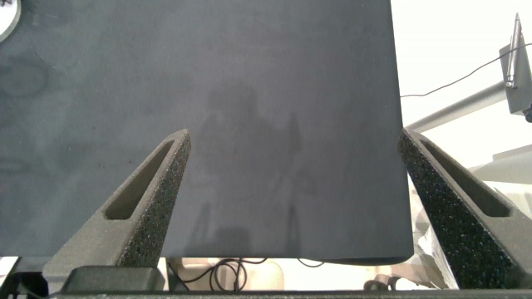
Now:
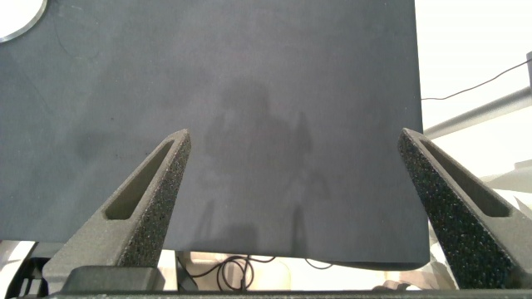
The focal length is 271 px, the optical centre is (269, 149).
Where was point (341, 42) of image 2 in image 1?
[321, 44]
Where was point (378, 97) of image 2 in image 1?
[359, 96]
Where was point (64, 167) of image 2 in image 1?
[45, 179]
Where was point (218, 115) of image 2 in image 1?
[201, 120]
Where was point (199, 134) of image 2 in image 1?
hidden
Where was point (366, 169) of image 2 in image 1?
[350, 168]
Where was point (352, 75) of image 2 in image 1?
[332, 76]
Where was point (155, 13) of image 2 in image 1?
[133, 20]
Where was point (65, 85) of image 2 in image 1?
[43, 95]
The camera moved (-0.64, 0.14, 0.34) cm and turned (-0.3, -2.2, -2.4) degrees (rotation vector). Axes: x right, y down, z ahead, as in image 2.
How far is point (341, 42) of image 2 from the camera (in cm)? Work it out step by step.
Match in image 1: (321, 44)
Lens distortion: small
Without the rotation = (321, 44) rotated by (0.3, 2.2, 2.4) degrees = (336, 44)
Disparity in x = 336 - 341 = -5 px, too small to triangulate
Estimated depth ≈ 39.9 cm
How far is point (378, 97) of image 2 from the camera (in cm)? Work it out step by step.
Match in image 1: (359, 96)
Lens distortion: small
Without the rotation = (359, 96) rotated by (0.3, 2.2, 2.4) degrees = (373, 98)
Disparity in x = 373 - 378 = -5 px, too small to triangulate
Estimated depth ≈ 38.9 cm
